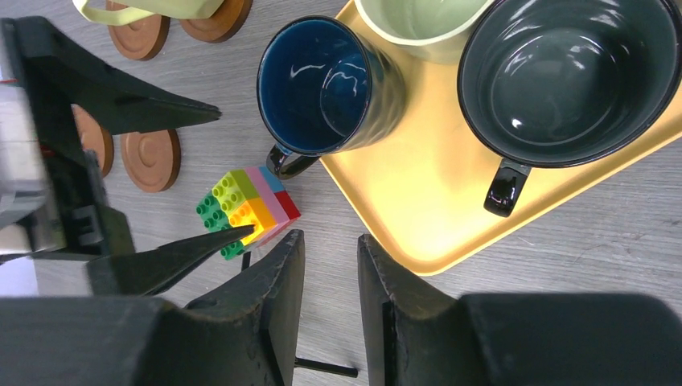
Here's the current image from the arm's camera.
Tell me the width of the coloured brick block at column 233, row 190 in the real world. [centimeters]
3.5
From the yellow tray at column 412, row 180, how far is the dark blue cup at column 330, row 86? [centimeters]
10.6
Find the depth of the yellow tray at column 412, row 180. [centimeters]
29.2
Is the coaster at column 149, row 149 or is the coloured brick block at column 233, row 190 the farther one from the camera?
coaster
